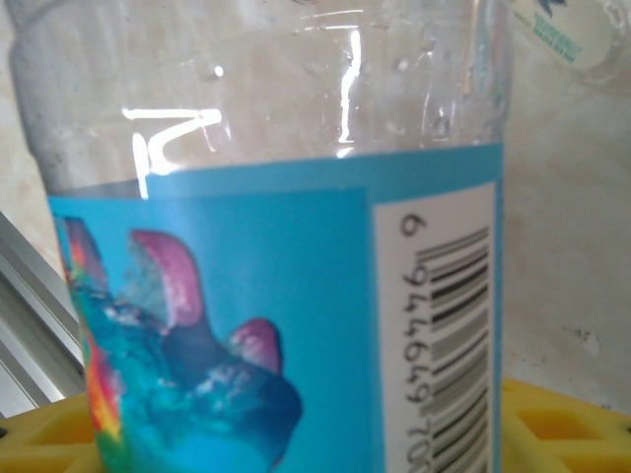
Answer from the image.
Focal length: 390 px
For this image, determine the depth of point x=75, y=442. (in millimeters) 67 mm
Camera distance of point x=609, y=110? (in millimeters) 147 mm
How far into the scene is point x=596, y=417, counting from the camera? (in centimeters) 6.6 cm
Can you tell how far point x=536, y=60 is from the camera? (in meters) 0.154 m
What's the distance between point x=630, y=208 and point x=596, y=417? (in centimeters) 11.2 cm
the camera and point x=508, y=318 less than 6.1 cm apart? no
